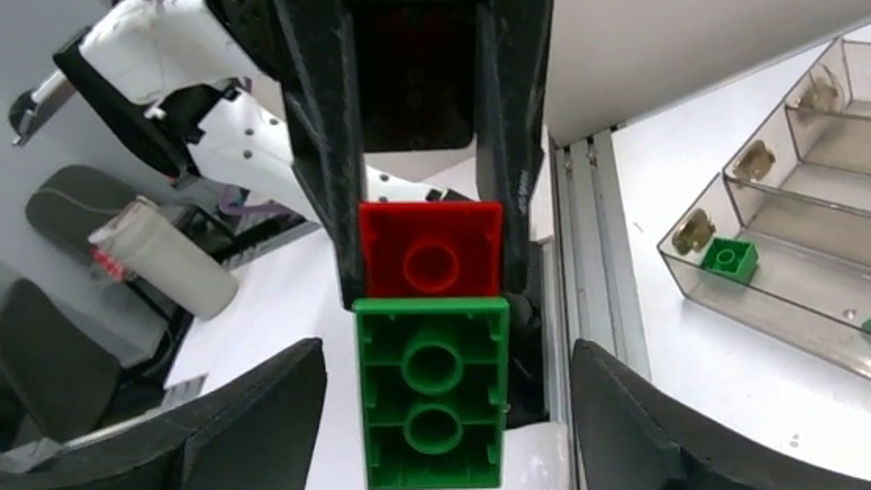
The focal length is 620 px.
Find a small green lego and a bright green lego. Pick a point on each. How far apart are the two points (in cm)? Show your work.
Small green lego: pixel (732, 259), depth ≈ 46.3 cm
Bright green lego: pixel (433, 356), depth ≈ 13.7 cm
Offset in the image plane ≈ 20.8 cm
Depth offset = 46.3 - 13.7 = 32.6 cm
Distance = sqrt(offset in the image plane^2 + depth offset^2) = sqrt(20.8^2 + 32.6^2) = 38.7 cm
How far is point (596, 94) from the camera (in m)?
0.712
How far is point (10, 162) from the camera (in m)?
2.128
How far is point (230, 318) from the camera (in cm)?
89.4
